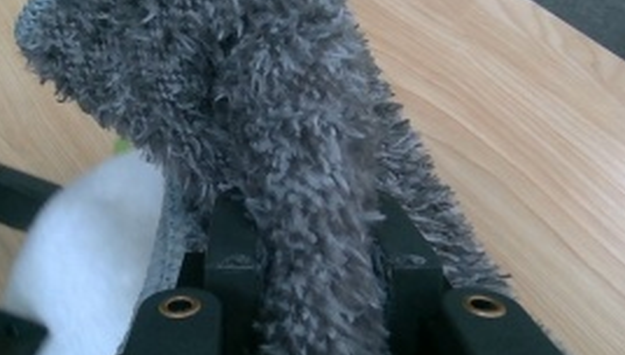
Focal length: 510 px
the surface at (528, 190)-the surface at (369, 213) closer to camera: the surface at (369, 213)
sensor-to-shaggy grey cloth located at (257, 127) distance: 8.7 cm
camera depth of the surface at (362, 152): 8.8 cm
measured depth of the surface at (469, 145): 30.6 cm
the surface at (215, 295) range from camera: 7.4 cm
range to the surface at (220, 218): 8.7 cm
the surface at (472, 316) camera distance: 7.0 cm
